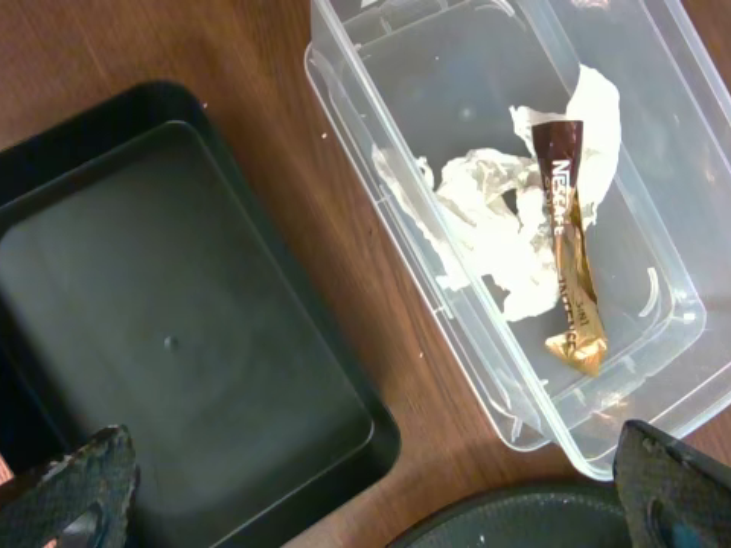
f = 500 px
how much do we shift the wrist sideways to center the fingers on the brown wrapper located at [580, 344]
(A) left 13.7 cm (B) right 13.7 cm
B
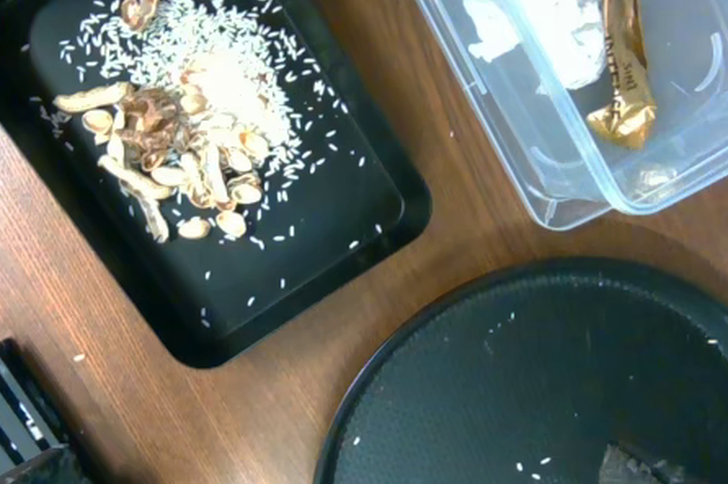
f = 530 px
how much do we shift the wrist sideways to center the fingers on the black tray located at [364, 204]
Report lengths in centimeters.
Right 1.3 cm.
